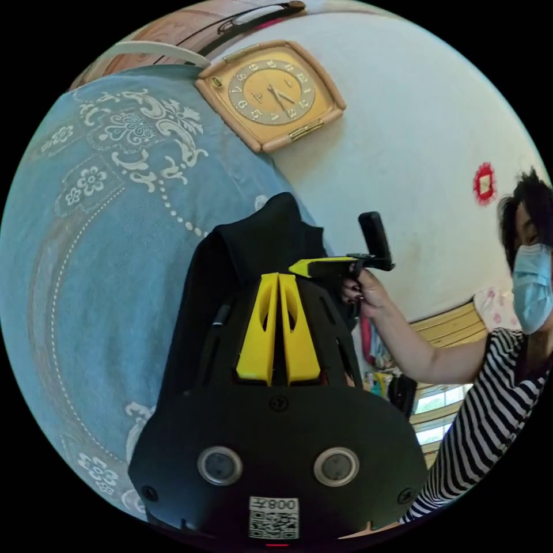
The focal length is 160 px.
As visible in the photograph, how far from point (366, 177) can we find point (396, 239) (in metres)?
0.436

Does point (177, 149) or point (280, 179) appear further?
point (280, 179)

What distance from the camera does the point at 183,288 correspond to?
0.173 m

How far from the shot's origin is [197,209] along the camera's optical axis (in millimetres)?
213

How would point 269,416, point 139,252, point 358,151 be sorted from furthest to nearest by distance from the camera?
point 358,151 > point 139,252 > point 269,416

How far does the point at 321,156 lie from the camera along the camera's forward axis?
0.557 meters

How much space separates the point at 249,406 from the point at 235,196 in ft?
1.146

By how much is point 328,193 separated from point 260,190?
434mm

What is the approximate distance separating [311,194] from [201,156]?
57.3cm

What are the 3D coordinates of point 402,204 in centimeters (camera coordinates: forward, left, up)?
(63.9, -64.4, 39.2)

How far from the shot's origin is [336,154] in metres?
0.539

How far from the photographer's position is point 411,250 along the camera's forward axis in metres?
0.842

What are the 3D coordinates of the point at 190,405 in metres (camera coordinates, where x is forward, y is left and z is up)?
(0.043, 0.032, -0.046)

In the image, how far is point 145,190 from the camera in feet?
0.473

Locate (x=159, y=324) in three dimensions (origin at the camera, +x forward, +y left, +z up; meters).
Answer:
(0.133, 0.120, -0.045)

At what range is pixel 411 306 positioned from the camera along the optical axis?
4.364ft

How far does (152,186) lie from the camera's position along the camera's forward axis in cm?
15.3

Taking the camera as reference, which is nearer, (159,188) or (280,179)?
(159,188)

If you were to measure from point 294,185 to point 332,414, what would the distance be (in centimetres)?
79.6

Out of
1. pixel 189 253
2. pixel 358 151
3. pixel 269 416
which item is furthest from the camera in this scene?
pixel 358 151

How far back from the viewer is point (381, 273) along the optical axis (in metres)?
1.036

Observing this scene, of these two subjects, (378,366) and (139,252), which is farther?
(378,366)

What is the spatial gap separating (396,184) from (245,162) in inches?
27.66
